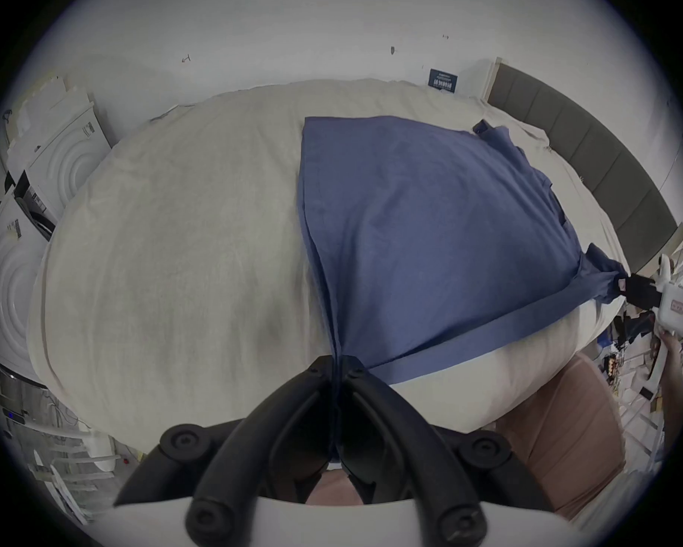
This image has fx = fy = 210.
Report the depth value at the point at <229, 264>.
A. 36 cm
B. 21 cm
B.
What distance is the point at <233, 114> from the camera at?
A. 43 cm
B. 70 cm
A.
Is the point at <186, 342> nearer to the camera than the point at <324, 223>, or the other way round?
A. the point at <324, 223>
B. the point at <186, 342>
B.
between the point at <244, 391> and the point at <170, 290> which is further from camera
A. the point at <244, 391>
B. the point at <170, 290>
B.
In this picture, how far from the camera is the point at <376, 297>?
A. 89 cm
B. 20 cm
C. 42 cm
B.
